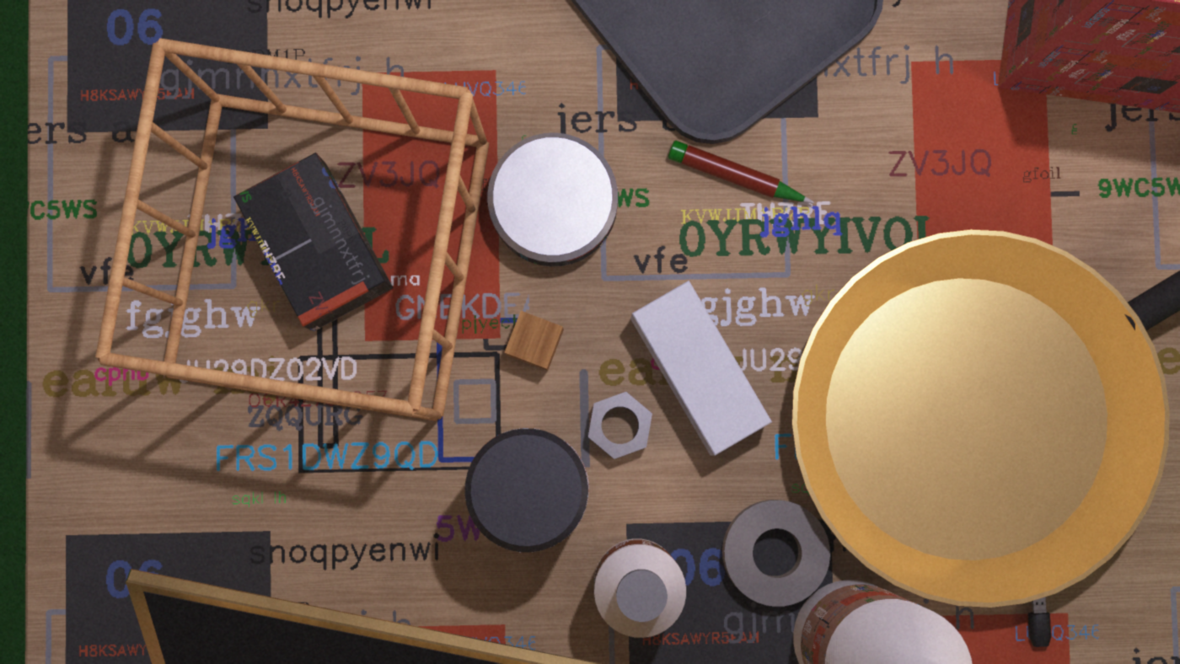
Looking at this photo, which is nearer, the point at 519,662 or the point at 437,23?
the point at 519,662

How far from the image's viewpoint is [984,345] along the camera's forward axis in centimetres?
110.8

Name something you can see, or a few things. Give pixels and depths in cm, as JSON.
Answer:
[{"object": "can", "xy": [527, 489], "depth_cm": 99.6}, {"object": "plug", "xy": [1039, 623], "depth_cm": 108.8}]

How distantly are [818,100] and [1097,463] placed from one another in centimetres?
30.3

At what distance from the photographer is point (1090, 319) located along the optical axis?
1.094m

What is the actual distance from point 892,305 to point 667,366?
6.38 inches

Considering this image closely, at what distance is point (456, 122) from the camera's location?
965 mm

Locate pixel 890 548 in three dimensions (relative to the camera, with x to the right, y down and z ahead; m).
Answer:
(0.195, 0.140, 1.086)

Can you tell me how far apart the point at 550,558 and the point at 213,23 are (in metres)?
0.425

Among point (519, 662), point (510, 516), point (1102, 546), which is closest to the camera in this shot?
point (519, 662)

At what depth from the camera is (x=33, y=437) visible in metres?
1.109

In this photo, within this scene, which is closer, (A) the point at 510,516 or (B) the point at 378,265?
(A) the point at 510,516

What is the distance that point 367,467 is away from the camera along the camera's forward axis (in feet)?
3.631

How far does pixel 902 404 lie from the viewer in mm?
1105

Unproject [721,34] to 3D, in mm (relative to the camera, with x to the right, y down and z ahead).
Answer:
(88, -200, 1125)

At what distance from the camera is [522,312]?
3.559 ft

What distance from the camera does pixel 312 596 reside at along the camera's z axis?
110.0cm

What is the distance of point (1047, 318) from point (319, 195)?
484 millimetres
